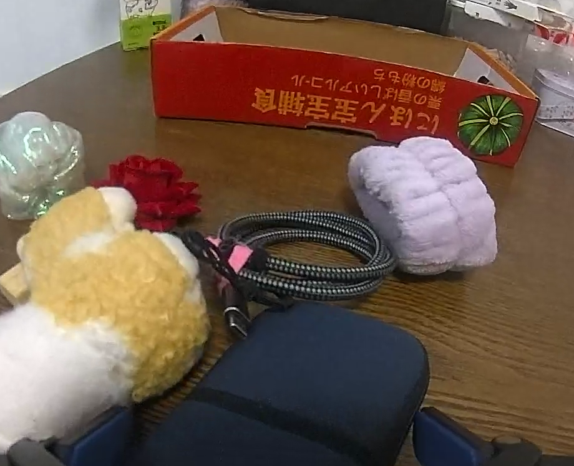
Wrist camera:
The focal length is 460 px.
### Tell me the distance between the camera and the open red cardboard box located at <337, 90>.
14.1in.

### Length of the straight line joining the open red cardboard box located at <337, 90> and the navy zip case located at <275, 414>?
It comes to 11.3in.

### Are the camera and the navy zip case located at <275, 414> less than 9in apart?
Yep.

### What depth does the camera see the spot at <324, 139> at?
Its depth is about 14.7in.

